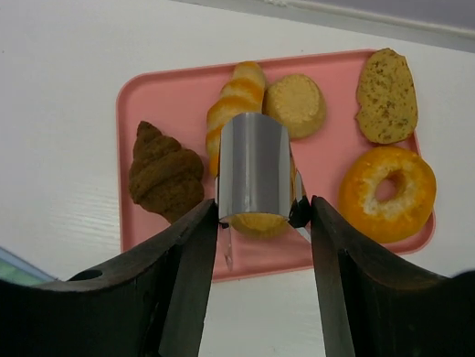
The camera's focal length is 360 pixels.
For the bread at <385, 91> and the orange donut, the object closer to the fingertips of the gripper is the orange donut.
Carrying the bread to the pink tray at <174, 100> means a horizontal move to the left in the frame.
The way the pink tray at <174, 100> must go, vertically in the frame, to land at the orange donut is down.
